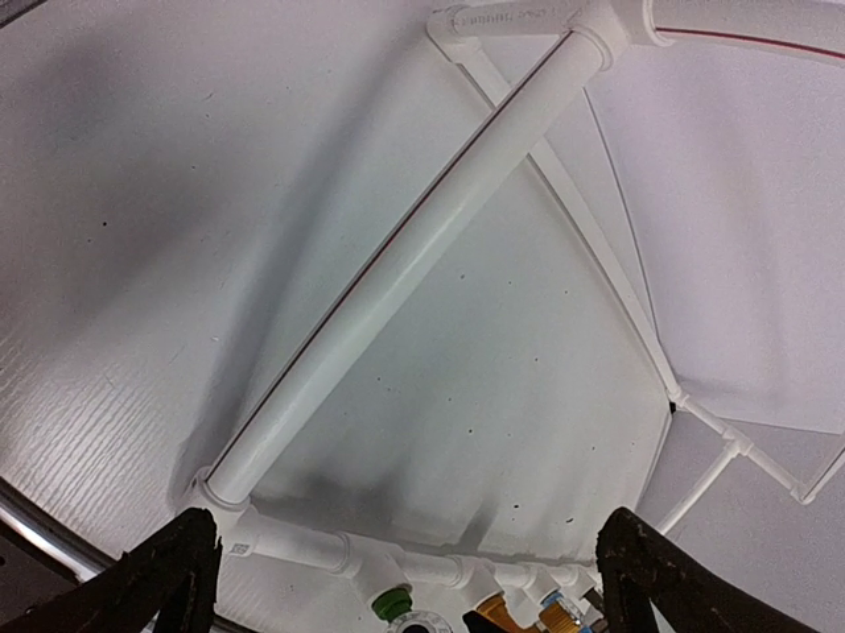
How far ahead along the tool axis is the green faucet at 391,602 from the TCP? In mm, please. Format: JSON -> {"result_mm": 87}
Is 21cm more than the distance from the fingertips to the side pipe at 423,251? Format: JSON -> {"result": true}
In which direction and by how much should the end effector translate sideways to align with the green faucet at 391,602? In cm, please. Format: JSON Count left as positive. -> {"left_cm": 1.4}
